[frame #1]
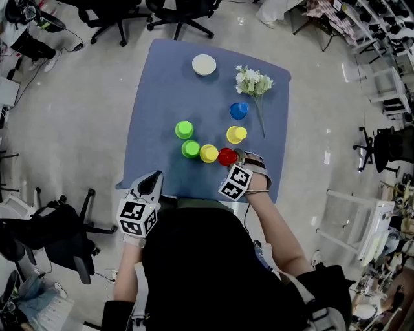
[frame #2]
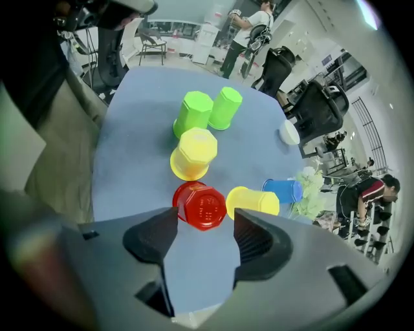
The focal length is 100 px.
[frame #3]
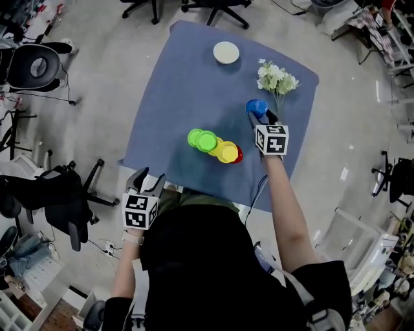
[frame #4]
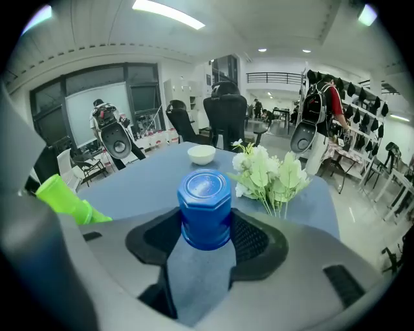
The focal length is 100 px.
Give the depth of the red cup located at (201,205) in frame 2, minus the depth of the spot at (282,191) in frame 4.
-6.5 cm

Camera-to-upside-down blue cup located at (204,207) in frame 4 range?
7.1 cm

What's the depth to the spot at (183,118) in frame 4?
108.9 cm

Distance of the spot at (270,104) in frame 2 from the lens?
37.9 cm

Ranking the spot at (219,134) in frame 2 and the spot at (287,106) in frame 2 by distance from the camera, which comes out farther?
the spot at (287,106) in frame 2

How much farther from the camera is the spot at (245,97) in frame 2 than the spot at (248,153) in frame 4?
10.9 cm

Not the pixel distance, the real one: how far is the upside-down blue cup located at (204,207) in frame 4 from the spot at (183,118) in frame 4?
119.0 cm

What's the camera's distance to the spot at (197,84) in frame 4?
271.6 cm

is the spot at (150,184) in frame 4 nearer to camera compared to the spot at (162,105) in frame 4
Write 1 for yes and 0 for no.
1

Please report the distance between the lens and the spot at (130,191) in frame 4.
24.4 cm

